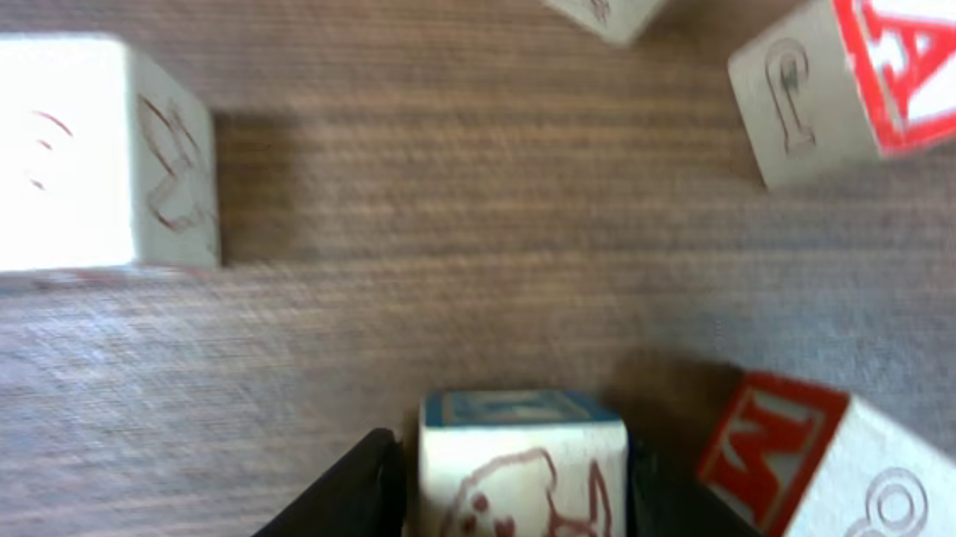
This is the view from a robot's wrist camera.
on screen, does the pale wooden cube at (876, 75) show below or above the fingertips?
above
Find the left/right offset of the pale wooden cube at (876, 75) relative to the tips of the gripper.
right by 59 mm
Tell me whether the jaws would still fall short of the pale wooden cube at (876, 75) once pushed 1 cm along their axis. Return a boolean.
true
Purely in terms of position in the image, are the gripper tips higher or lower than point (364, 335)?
lower
